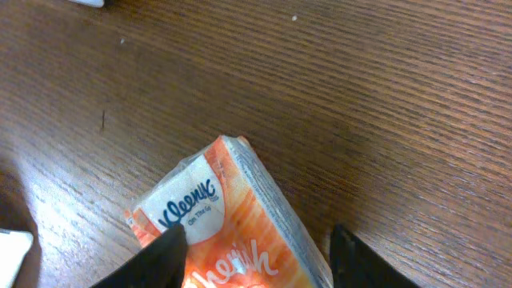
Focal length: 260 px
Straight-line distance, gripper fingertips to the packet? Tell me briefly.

Distance from the fingertips to the packet: 0.006 m.

